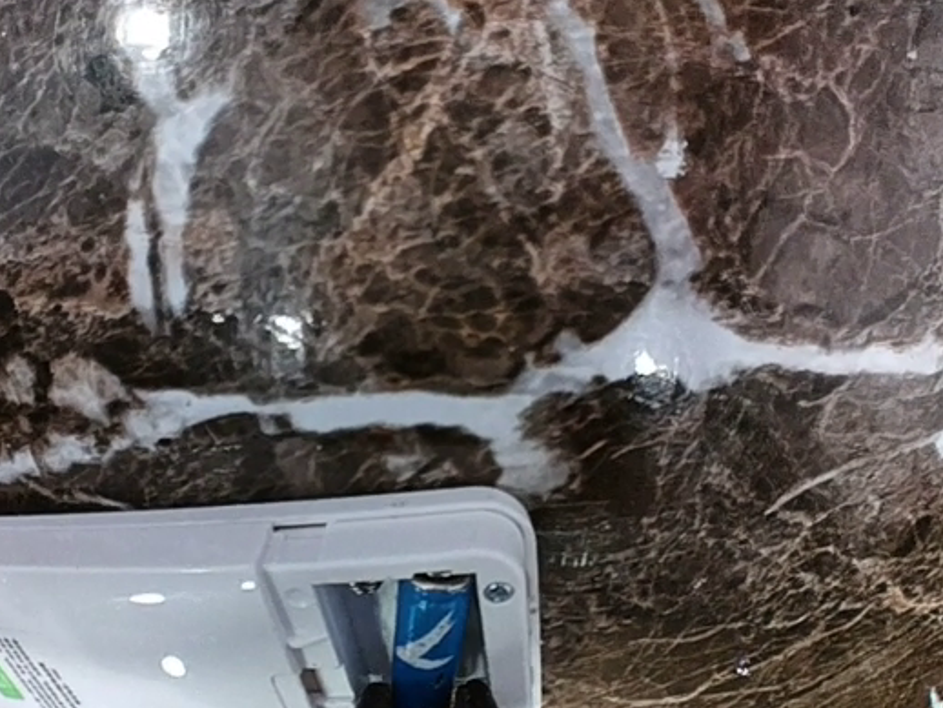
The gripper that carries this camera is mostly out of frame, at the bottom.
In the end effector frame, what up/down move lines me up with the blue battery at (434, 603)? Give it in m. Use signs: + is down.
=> -0.027
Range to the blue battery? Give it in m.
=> 0.080
